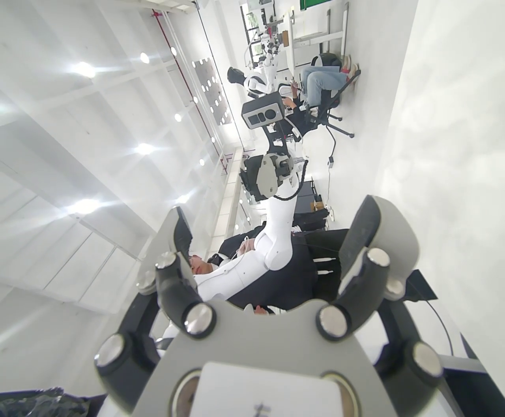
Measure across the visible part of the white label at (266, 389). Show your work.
Physical size ≈ 3.6 cm
Endpoints: (197, 389), (339, 389)
Size in the image = 339 - 197 = 142 px
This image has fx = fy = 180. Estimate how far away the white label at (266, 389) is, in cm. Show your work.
Distance from the camera = focal length · physical size / size in the image = 180 · 3.6 / 142 = 4.6 cm
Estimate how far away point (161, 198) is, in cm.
422.5
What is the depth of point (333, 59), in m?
2.22
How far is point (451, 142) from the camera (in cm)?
23.9
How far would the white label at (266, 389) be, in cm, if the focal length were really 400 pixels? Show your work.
Distance from the camera = focal length · physical size / size in the image = 400 · 3.6 / 142 = 10.1 cm
